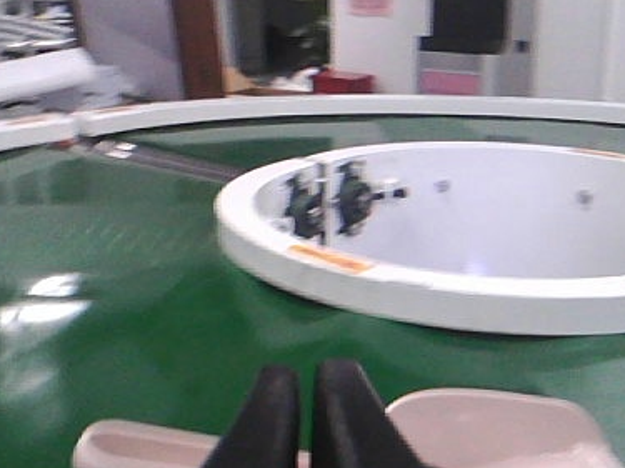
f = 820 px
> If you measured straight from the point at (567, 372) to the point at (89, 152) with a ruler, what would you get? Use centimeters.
90.7cm.
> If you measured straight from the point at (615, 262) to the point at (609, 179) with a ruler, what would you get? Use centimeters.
11.4cm.
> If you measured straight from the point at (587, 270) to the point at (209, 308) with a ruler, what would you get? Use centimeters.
65.4cm.
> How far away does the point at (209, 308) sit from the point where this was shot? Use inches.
27.1in.
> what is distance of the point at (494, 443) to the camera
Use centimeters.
46.9cm.
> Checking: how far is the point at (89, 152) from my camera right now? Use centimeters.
128.8cm.
